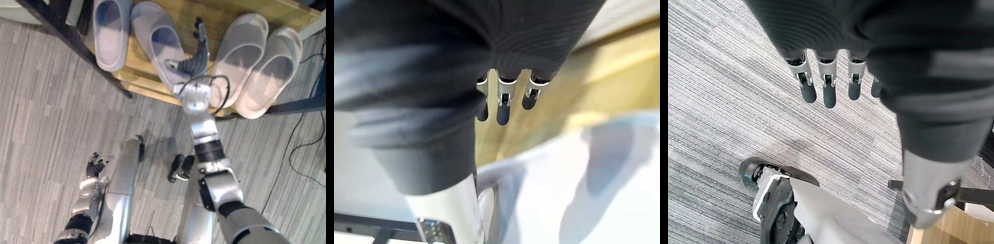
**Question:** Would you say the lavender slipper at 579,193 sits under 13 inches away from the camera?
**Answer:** Yep

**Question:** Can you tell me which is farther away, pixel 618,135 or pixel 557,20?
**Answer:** pixel 618,135

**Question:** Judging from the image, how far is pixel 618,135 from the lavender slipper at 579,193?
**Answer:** 2.4 inches or so.

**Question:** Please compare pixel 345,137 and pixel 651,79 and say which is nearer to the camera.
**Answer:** Pixel 651,79 is nearer.

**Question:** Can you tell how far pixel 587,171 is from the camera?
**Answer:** 5.6 inches, roughly.

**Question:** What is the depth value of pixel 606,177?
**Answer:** 5.3 inches.

